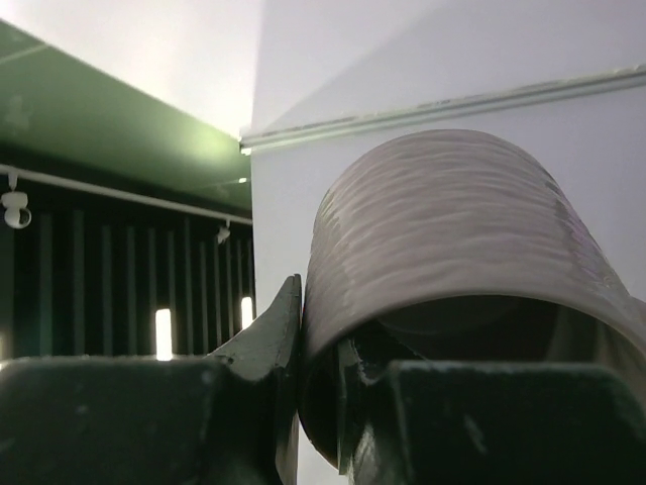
The range from the camera to the surface at 85,196 is 177cm.
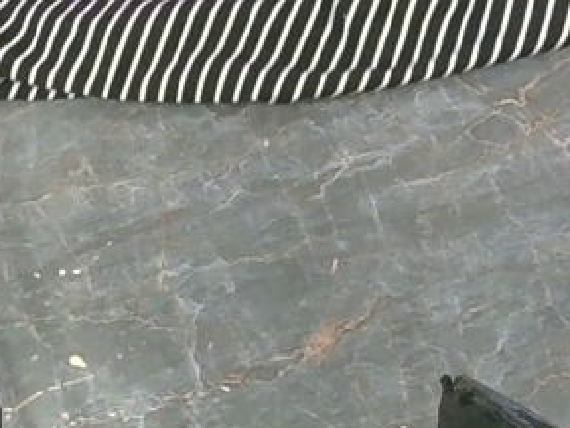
The range from the camera to the surface at 348,150 is 39cm.
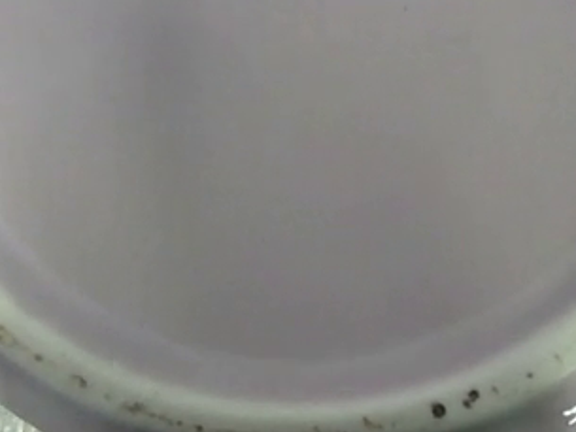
The range from the camera to the surface at 74,16 is 7cm.
